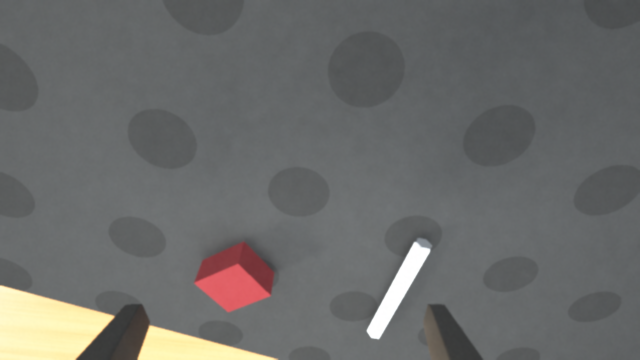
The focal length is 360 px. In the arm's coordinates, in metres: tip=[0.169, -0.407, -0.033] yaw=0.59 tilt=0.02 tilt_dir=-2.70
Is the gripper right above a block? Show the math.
Block: at (235, 277)
Spot straight below the gripper: (297, 212)
Error right in the picture ≈ -0.030 m
Error up in the picture ≈ -0.028 m
Picture right, in the arm's axes = (cos(yaw), sin(yaw)) = (cos(0.59), sin(0.59)) = (0.831, 0.556)
Picture up, in the arm's axes = (-sin(yaw), cos(yaw)) = (-0.556, 0.831)
Move = error right · picture right + error up · picture up = -0.030 · (0.831, 0.556) + (-0.028) · (-0.556, 0.831) = (-0.009, -0.040) m
Target = tip + move = (0.169, -0.407) + (-0.009, -0.040) = (0.160, -0.447) m
Length of the move = √((-0.009)² + (-0.040)²) = 0.041 m
Lined up (within 0.02 m)? 0.041 ≥ 0.02, so no
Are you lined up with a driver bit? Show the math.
Driver bit: at (399, 286)
Spot straight below the gripper: (297, 212)
Error right in the picture ≈ 0.051 m
Error up in the picture ≈ -0.041 m
Picture right, in the arm's axes = (cos(yaw), sin(yaw)) = (cos(0.59), sin(0.59)) = (0.831, 0.556)
Picture up, in the arm's axes = (-sin(yaw), cos(yaw)) = (-0.556, 0.831)
Move = error right · picture right + error up · picture up = 0.051 · (0.831, 0.556) + (-0.041) · (-0.556, 0.831) = (0.065, -0.006) m
Target = tip + move = (0.169, -0.407) + (0.065, -0.006) = (0.234, -0.413) m
Length of the move = √(0.065² + (-0.006)²) = 0.065 m
Lined up (within 0.02 m)? 0.065 ≥ 0.02, so no
